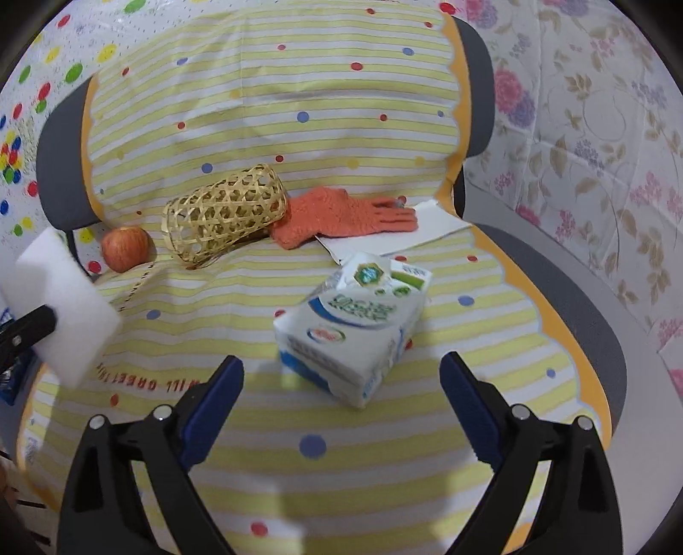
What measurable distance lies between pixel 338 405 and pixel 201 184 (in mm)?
309

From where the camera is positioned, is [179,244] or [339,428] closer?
[339,428]

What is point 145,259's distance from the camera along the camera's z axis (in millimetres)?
322

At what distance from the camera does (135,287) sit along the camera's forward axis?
0.253m

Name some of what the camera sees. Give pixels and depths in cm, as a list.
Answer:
- orange knitted glove [342, 214]: 31.3 cm
- white paper sheet [397, 239]: 30.7 cm
- red apple [126, 248]: 28.4 cm
- woven bamboo basket [226, 214]: 24.7 cm
- milk carton [354, 325]: 15.2 cm

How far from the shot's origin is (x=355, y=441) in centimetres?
13.3

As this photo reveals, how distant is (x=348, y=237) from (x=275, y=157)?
13.8 cm

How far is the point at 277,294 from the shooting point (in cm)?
23.0

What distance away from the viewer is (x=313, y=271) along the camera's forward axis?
259 millimetres

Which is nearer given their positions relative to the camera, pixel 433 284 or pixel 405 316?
pixel 405 316

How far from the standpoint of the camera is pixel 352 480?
114mm

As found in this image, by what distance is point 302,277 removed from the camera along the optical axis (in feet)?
0.820

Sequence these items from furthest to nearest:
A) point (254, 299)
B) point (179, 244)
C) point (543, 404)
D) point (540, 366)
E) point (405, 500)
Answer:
point (179, 244)
point (254, 299)
point (540, 366)
point (543, 404)
point (405, 500)

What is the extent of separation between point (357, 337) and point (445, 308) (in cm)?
10.7

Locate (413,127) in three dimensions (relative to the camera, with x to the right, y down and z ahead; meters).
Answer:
(0.095, -0.211, 0.288)

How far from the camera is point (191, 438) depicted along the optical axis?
0.202ft

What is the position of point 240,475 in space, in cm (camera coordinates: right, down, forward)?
(-5.6, 10.5, 11.2)
